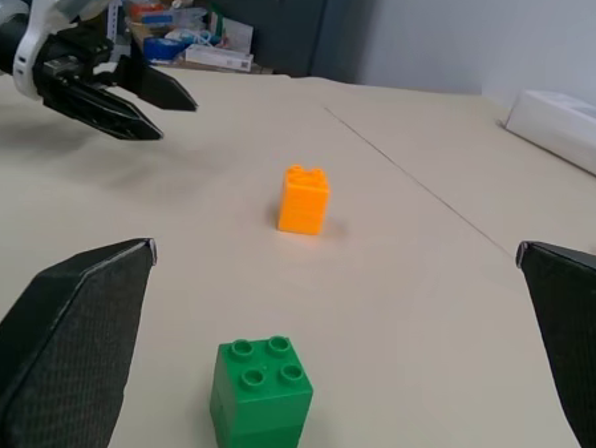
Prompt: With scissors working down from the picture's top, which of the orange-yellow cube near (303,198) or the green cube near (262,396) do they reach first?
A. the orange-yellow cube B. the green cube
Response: A.

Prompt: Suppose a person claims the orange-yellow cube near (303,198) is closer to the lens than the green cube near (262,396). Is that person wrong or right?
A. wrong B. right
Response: A.

